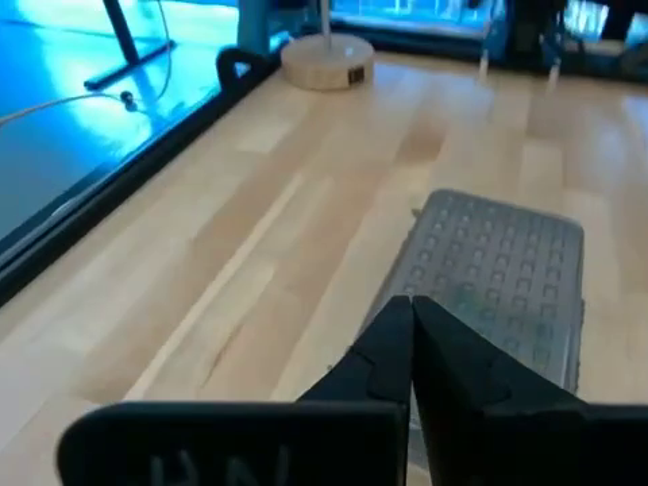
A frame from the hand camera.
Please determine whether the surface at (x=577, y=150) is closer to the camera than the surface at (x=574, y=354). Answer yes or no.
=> no
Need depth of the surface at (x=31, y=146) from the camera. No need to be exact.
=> 87 inches
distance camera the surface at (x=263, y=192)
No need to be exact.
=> 18 inches
